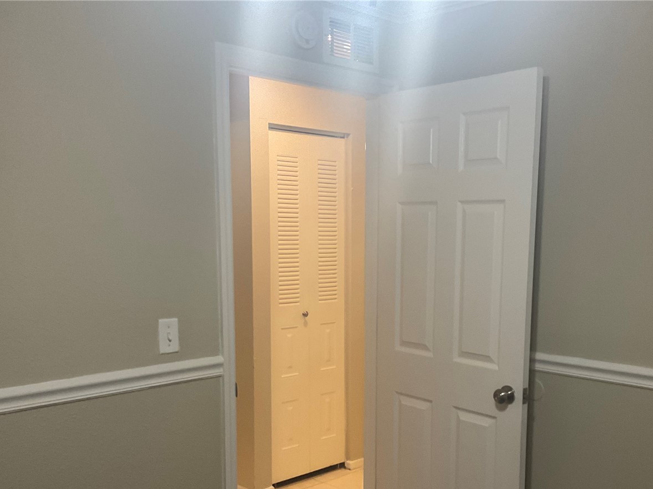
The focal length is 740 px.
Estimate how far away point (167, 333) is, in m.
2.446
